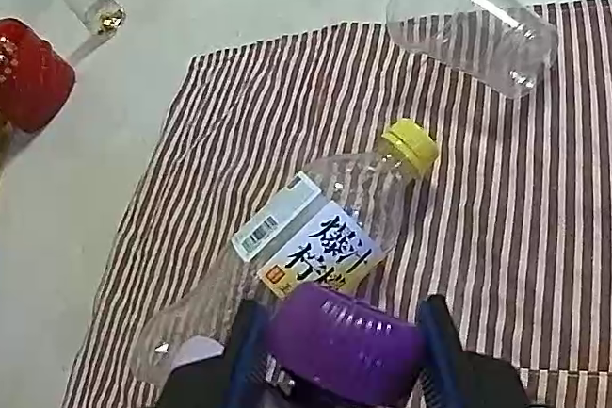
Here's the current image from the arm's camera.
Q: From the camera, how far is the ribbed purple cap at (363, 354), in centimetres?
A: 11.1cm
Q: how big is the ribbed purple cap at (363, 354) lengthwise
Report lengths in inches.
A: 1.3in
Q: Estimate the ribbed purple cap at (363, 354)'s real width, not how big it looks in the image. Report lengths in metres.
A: 0.020m
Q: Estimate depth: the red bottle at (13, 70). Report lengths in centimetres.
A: 56.1cm
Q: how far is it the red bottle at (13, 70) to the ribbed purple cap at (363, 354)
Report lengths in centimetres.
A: 60.1cm
